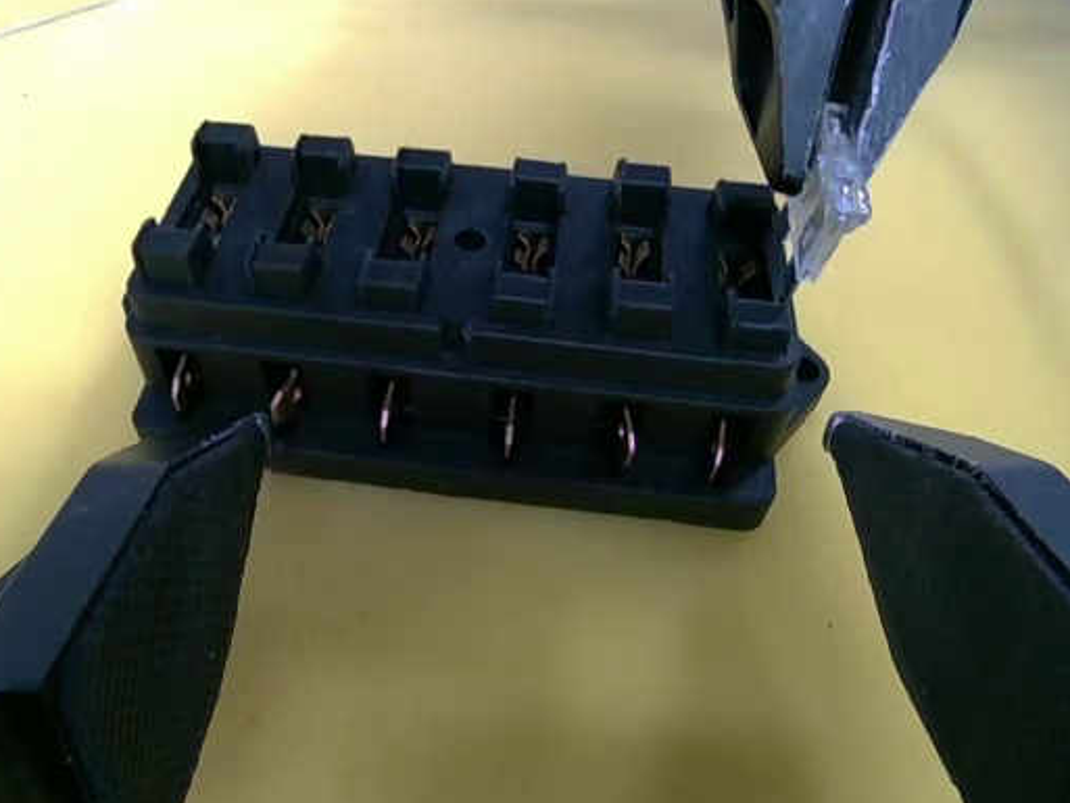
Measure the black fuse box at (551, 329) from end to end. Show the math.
Actual size ≈ 10.3 cm
Edge pixels: (132, 279), (820, 361)
Size in the image = √((820 - 132)² + (361 - 279)²) = 693 px
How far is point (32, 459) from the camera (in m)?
0.128
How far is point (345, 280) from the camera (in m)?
0.114
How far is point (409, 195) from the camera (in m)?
0.126
